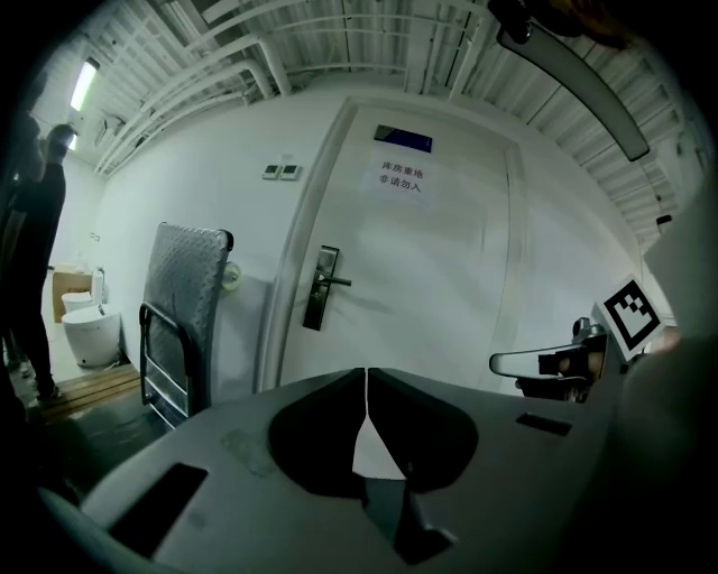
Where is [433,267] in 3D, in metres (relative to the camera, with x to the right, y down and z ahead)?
(0.282, -0.069, 0.638)

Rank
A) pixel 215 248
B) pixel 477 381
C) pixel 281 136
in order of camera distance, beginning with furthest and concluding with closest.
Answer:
pixel 281 136 → pixel 477 381 → pixel 215 248

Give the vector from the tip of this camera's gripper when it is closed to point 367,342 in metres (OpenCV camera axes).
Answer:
(0.012, 0.169, 0.521)

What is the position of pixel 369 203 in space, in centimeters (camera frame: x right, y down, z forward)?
(3.0, -33.2, 65.0)

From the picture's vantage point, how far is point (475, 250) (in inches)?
25.14

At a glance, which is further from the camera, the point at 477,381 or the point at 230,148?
the point at 230,148

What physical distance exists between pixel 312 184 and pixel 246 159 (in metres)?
0.50

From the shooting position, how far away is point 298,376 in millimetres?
630

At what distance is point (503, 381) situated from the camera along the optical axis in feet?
1.99

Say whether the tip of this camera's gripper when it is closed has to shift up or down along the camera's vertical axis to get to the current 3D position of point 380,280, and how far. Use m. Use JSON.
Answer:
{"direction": "up", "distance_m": 0.069}

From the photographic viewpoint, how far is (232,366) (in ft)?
2.17

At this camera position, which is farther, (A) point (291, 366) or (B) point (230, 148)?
(B) point (230, 148)

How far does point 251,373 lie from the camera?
65.3 centimetres

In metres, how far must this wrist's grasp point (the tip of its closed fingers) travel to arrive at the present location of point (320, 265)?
0.57

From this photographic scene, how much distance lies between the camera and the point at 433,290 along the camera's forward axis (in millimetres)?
635

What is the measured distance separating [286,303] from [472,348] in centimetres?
79.9

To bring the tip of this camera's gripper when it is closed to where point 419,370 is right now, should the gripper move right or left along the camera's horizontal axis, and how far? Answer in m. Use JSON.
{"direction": "right", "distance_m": 0.220}

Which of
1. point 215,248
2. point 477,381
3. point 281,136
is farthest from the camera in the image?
point 281,136

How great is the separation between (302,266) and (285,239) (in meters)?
0.15

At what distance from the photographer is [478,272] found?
635 millimetres

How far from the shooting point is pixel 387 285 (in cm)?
63.8

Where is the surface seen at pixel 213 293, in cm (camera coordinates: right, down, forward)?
(-53.5, 3.0, 49.6)

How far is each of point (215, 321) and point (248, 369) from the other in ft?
0.95

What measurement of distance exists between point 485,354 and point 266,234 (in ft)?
3.62

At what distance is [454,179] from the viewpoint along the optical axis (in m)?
0.65

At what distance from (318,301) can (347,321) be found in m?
0.14
